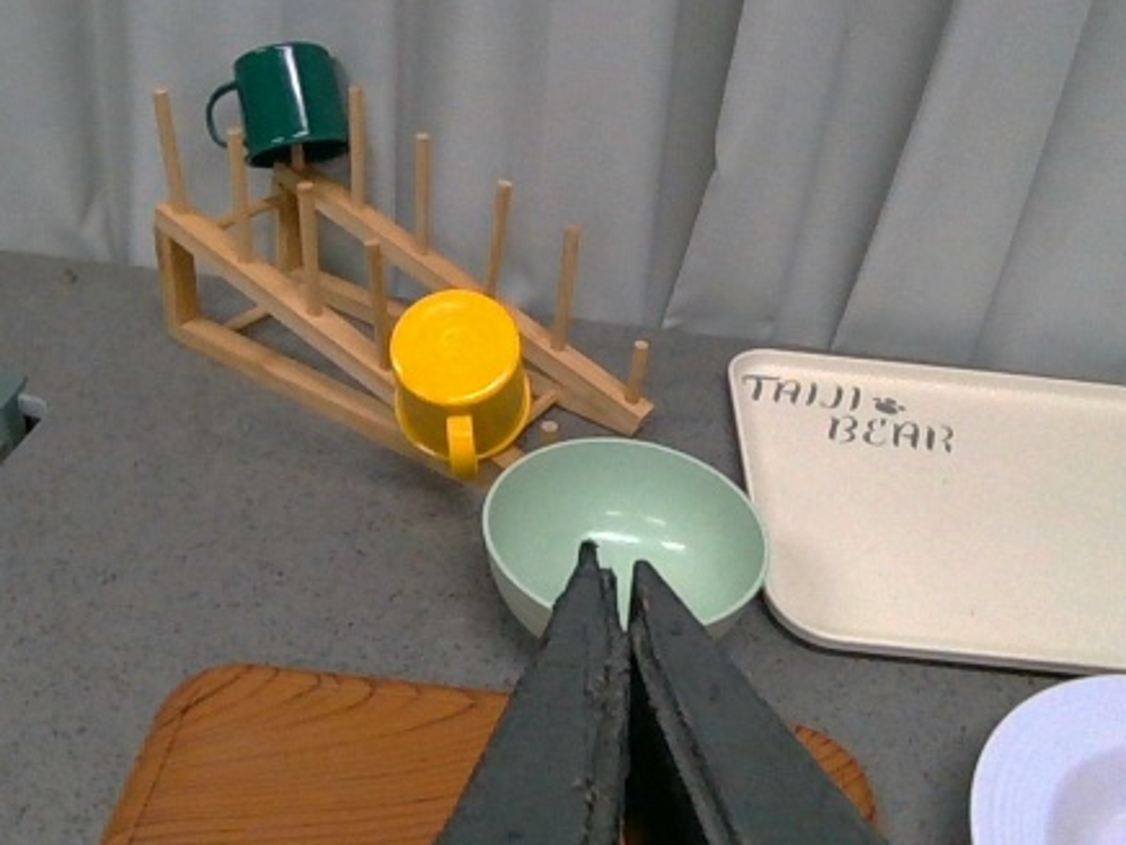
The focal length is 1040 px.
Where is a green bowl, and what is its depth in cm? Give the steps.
Position in the image: (706, 525)
Opposite edges: (484, 536), (763, 536)
Size in the image = 763 − 484 = 279 px
Actual size ≈ 13.4 cm
Depth = focal length × actual size ÷ size in the image = 1040 × 13.4 ÷ 279 = 49.9 cm
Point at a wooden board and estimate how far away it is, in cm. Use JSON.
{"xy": [303, 830], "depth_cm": 39.2}
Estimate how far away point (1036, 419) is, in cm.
70.5
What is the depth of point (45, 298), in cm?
75.2
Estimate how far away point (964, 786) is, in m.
0.446
